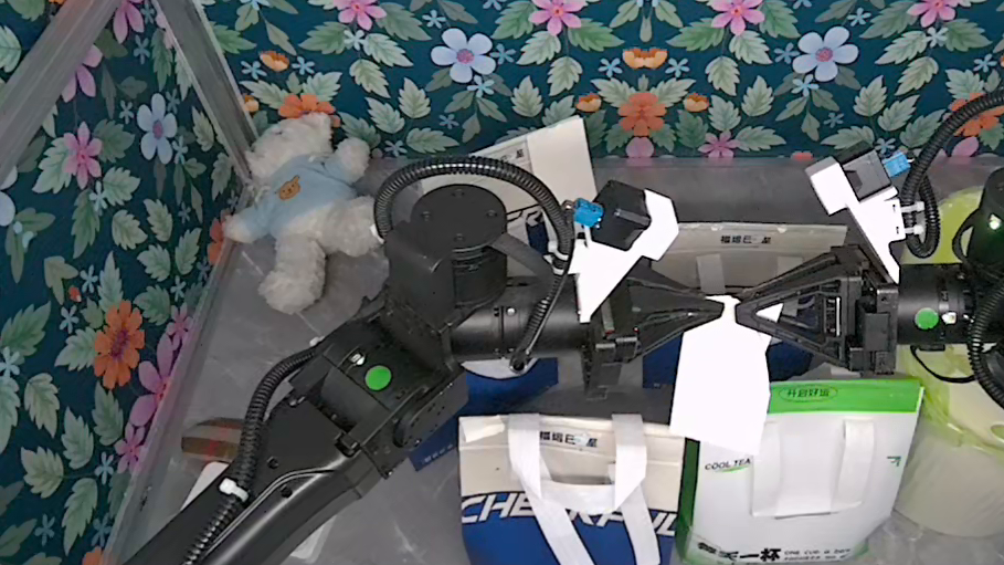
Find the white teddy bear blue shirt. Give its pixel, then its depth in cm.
(303, 197), 106.4 cm
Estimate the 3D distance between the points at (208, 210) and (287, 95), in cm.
19.8
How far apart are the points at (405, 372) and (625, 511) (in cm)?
29.5
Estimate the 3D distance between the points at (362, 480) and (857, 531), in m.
0.539
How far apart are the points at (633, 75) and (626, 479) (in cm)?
65.0
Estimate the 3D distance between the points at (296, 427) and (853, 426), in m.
0.480
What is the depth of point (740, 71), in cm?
114.5
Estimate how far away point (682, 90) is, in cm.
117.1
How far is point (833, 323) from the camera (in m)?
0.556
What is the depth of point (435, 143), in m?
1.235
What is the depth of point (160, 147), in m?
1.036
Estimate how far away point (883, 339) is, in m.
0.531
